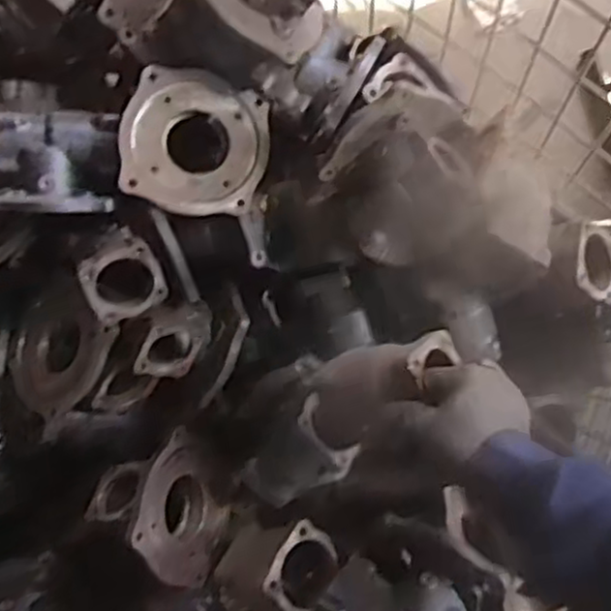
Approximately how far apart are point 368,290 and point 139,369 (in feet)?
0.949

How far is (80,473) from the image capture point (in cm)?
112.4

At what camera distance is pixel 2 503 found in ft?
3.501

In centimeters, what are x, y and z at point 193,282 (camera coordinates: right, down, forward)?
(-12.9, -3.0, 89.6)

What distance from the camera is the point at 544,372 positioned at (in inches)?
34.37

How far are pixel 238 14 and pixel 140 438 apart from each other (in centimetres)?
55.2

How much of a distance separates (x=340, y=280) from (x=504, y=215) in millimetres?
239

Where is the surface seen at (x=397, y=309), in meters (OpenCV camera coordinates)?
(0.115, 0.003, 0.911)

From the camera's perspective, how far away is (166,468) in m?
0.909

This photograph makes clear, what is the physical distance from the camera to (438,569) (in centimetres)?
74.8

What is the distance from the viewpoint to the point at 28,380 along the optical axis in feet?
3.379

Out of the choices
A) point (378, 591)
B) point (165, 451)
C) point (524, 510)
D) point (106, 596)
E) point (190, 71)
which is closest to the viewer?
point (524, 510)

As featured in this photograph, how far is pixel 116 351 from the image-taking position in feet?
3.081

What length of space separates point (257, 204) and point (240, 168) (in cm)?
4.7

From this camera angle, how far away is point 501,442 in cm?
57.2

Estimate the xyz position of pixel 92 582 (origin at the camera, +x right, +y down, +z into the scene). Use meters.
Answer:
(-0.254, 0.332, 0.986)

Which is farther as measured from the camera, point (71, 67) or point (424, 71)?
point (71, 67)

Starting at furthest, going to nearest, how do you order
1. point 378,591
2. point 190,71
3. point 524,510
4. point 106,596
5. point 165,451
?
point 106,596 > point 165,451 > point 190,71 > point 378,591 > point 524,510

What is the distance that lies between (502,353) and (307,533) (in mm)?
295

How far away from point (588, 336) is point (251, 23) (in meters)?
0.504

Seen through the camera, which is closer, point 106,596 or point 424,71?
point 424,71

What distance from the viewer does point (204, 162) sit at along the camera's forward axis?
103.6cm

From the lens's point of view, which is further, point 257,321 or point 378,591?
point 257,321
